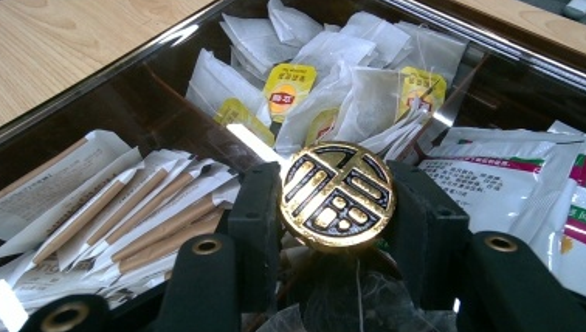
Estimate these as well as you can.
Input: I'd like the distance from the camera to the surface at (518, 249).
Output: I'd say 63 mm.
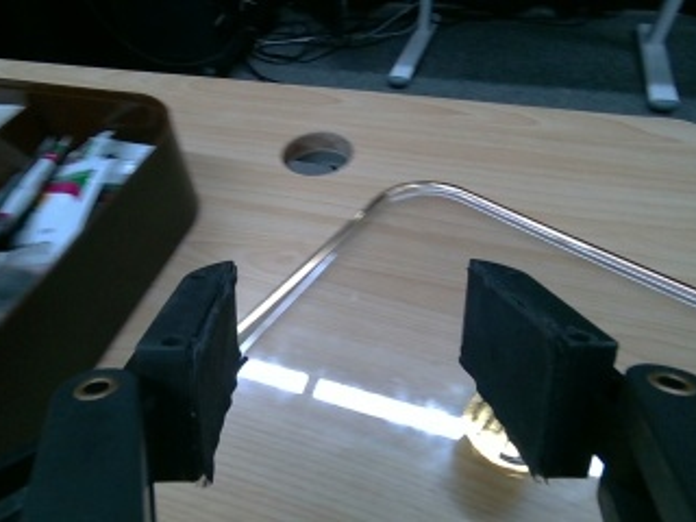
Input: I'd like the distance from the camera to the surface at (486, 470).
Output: I'd say 193 mm.
